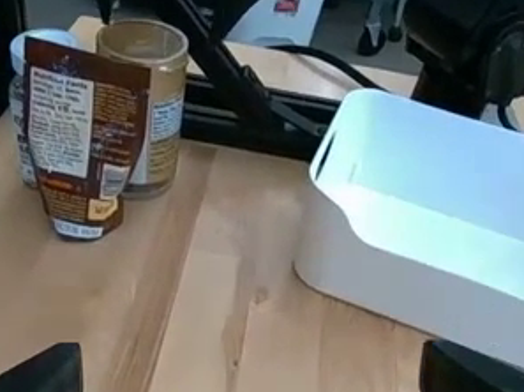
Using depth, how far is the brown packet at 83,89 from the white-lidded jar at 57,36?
approximately 4.6 cm
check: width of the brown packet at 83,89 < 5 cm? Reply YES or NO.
NO
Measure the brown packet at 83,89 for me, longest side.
approximately 11.9 cm
